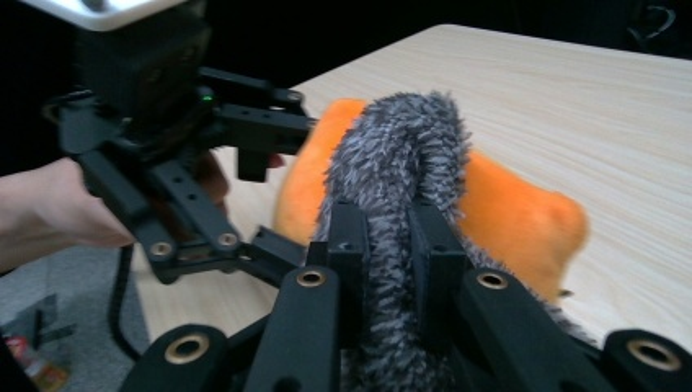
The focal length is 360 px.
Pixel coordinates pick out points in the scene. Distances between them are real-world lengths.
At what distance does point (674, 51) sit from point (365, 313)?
5.359 feet

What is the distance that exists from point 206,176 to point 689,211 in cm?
31.8

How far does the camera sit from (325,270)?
67 millimetres

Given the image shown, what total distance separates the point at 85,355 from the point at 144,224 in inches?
47.44

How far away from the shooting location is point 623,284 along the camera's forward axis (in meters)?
0.214

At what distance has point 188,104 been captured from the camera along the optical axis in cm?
16.4

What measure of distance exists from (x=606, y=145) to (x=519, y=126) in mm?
75

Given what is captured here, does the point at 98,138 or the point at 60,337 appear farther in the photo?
the point at 60,337

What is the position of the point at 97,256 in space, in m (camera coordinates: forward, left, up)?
(1.349, 0.952, -0.230)

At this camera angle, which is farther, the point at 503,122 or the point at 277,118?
the point at 503,122

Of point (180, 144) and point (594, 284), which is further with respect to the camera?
point (594, 284)

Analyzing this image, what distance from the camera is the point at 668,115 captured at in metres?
0.328

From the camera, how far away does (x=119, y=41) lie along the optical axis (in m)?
0.128

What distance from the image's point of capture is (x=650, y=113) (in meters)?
0.334

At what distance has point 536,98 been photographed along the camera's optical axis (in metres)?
0.391

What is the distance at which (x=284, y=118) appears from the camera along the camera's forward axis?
0.565 feet

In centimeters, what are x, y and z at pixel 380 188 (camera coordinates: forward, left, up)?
(9.0, -0.9, 0.2)
